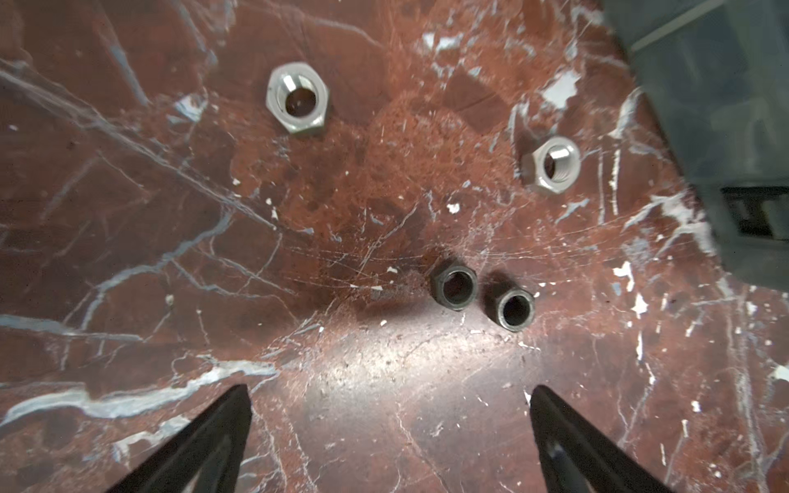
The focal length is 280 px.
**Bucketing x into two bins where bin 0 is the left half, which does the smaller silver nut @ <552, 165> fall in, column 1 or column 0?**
column 1

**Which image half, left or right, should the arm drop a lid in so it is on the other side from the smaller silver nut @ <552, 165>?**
left

